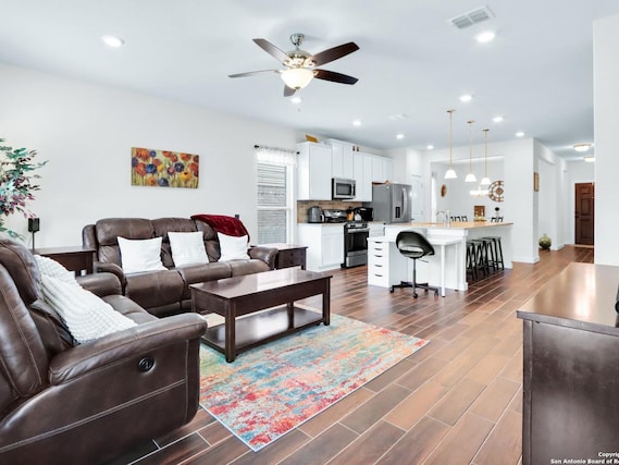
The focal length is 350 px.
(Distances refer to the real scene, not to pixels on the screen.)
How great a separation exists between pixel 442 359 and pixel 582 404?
174 centimetres

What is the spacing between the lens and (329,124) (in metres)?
6.17

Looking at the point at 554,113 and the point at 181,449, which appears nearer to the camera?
the point at 181,449

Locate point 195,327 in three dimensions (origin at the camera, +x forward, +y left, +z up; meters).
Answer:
(1.57, 0.52, -0.43)

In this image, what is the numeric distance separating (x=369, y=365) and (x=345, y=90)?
333 centimetres

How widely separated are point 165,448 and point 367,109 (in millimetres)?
4870

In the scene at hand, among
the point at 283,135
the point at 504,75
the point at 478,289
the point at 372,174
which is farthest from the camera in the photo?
the point at 372,174

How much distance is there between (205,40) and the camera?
3100mm

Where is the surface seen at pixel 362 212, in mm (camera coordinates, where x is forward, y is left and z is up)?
(7909, -1181, 438)

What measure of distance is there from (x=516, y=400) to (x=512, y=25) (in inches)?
112

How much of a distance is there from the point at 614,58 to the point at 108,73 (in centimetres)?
466

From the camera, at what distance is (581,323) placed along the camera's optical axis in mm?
987

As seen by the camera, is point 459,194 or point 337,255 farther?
point 459,194

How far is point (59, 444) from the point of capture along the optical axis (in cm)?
127

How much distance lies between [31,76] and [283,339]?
383 cm

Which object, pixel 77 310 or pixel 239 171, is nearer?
pixel 77 310

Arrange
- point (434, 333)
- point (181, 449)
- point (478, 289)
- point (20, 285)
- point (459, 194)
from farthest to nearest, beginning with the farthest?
point (459, 194), point (478, 289), point (434, 333), point (181, 449), point (20, 285)

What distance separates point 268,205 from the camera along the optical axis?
6.21 meters

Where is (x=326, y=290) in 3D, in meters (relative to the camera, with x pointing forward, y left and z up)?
(3.32, -0.16, -0.54)

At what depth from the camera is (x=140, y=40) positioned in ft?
10.0

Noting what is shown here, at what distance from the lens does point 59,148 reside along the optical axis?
3855mm

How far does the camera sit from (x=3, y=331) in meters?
1.16

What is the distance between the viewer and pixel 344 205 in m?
7.80
